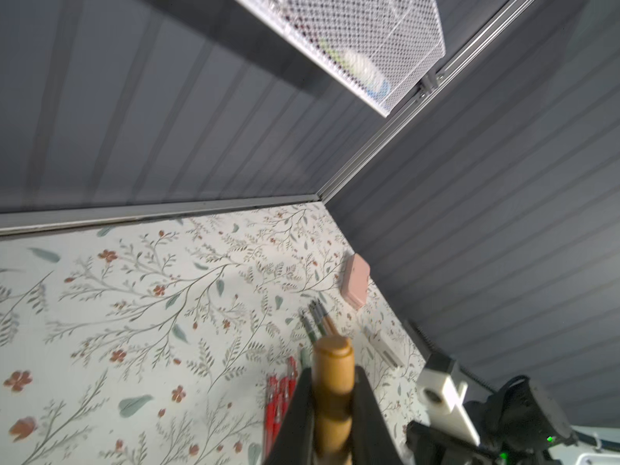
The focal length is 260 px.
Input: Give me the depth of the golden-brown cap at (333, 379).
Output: Close to 0.076m.
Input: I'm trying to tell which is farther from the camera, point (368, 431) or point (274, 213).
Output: The more distant is point (274, 213).
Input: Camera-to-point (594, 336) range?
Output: Its depth is about 0.579m.
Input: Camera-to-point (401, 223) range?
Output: I'd say 0.795m.
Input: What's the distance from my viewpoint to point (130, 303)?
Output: It's roughly 0.355m from the lens.
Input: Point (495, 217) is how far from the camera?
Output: Close to 0.657m.
